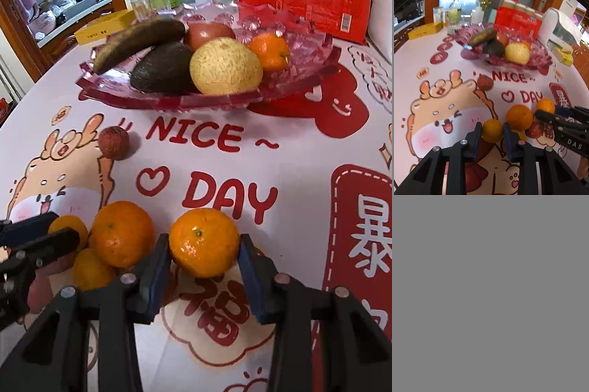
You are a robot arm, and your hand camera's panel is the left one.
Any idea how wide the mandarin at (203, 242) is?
roughly 38 millimeters
